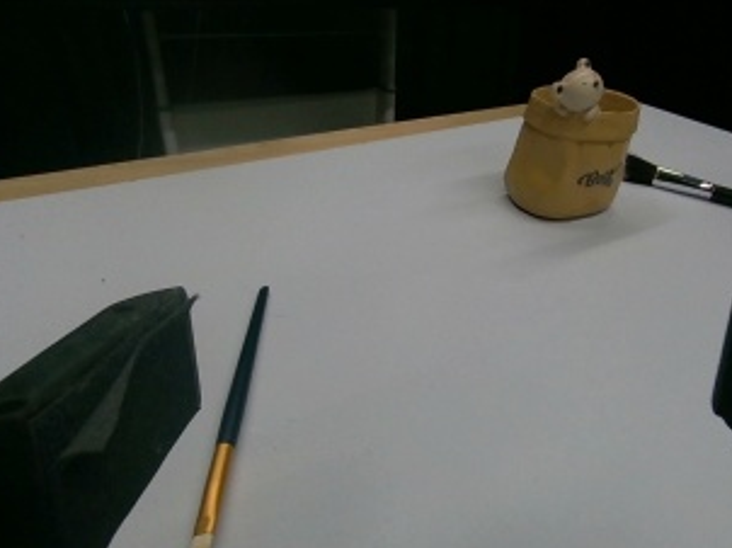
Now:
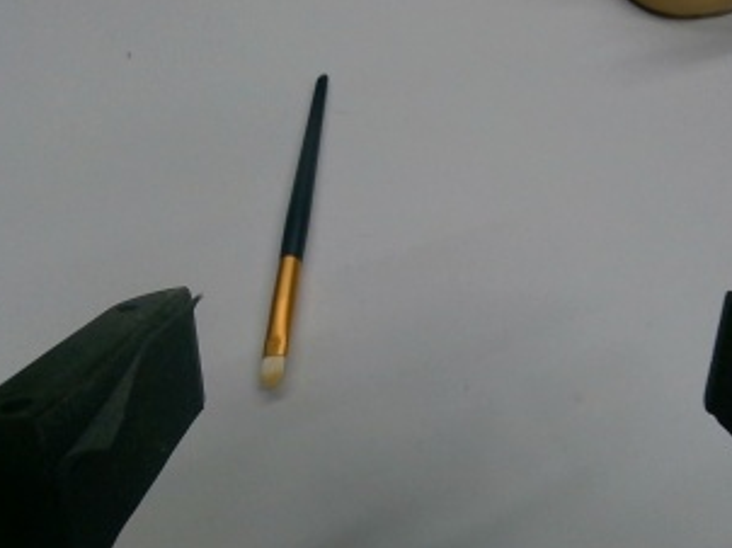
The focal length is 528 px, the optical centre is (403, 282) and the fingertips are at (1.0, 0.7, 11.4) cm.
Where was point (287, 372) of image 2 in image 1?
out of view
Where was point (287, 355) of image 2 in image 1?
[215, 532]
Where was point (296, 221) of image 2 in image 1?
[232, 411]
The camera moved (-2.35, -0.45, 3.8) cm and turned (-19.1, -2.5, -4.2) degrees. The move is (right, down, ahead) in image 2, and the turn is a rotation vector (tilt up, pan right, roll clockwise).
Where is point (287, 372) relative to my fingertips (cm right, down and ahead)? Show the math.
In image 1: out of view, so can't triangulate
Depth by eye ≈ 15.0 cm
Right of the camera = (x − centre x) × depth / focal length = (287 − 403) × 15.0 / 528 = -3.3 cm
Down from the camera = (y − centre y) × depth / focal length = (372 − 282) × 15.0 / 528 = 2.6 cm
Offset = (right, down, depth) − fingertips = (-3.3, 2.6, 15.0) − (1.0, 0.7, 11.4) = (-4.3, 1.9, 3.6) cm
Between the fingers? no
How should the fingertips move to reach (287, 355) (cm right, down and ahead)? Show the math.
In image 1: (215, 532)
Lens distortion: small
Without the rotation = (215, 532) rotated by (19.1, 2.5, 4.2) degrees = (246, 326)
Parallax in x = 246 − 287 = -41 px
Pixels from centre = 246 − 403 = -157 px
Depth = (focal length × move right − pixels from centre × move ahead) / parallax = (528 × (-2.35) − (-157) × 3.8) / (-41) = (-1240.8 − (-596.6)) / (-41) = -644.2 / (-41) = 15.7 cm
Right of the camera = (x − centre x) × depth / focal length = (287 − 403) × 15.7 / 528 = -3.4 cm
Down from the camera = (y − centre y) × depth / focal length = (355 − 282) × 15.7 / 528 = 2.2 cm
Offset = (right, down, depth) − fingertips = (-3.4, 2.2, 15.7) − (1.0, 0.7, 11.4) = (-4.4, 1.5, 4.3) cm
Between the fingers? no
